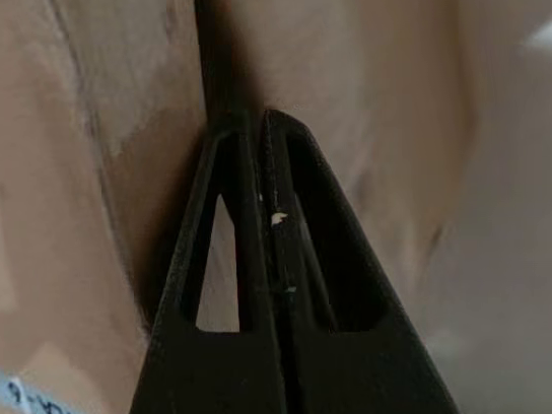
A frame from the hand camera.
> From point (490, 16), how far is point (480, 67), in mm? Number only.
21
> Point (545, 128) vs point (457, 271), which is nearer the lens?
point (545, 128)
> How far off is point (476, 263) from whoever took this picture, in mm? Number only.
322
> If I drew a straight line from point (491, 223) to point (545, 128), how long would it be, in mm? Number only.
59
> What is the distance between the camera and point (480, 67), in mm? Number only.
245
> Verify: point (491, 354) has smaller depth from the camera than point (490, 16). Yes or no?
no
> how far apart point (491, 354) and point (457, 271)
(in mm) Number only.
62
